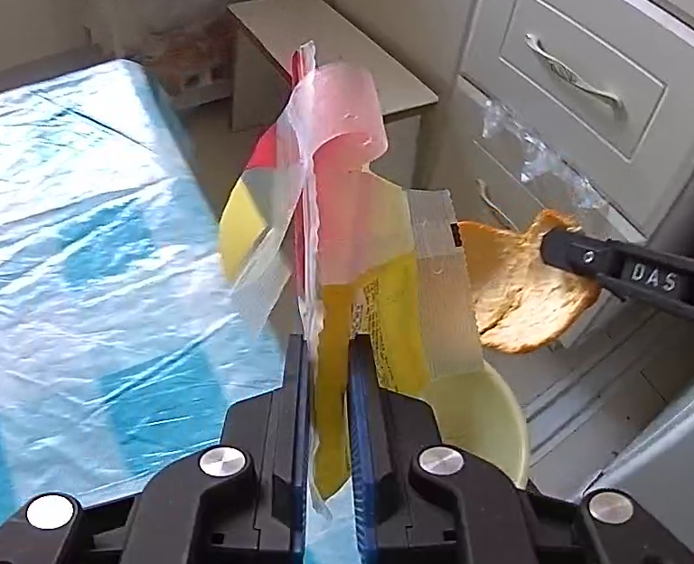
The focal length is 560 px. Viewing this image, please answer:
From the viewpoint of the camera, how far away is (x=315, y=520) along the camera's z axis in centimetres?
21.6

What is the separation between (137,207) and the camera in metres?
0.311

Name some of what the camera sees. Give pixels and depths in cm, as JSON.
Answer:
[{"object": "bowl", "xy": [481, 420], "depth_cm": 48.5}, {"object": "table", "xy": [33, 257], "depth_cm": 28.0}]

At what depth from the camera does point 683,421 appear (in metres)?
0.416

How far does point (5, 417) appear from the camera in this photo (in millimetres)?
223

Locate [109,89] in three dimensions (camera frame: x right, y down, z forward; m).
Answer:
(-0.179, -0.143, 0.375)

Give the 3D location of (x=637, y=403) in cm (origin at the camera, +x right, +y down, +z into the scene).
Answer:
(44.3, 19.6, 75.9)

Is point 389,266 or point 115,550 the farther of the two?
point 389,266

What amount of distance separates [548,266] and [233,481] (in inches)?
8.55

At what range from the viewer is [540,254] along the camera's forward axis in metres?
0.264

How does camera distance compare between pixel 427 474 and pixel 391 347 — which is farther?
pixel 391 347

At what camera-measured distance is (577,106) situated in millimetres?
542

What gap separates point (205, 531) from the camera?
70 millimetres

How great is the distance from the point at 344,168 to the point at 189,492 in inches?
3.03

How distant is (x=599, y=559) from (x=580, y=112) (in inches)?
22.49

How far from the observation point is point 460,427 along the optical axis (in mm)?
513

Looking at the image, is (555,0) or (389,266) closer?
(389,266)

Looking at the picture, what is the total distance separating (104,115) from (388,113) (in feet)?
1.337
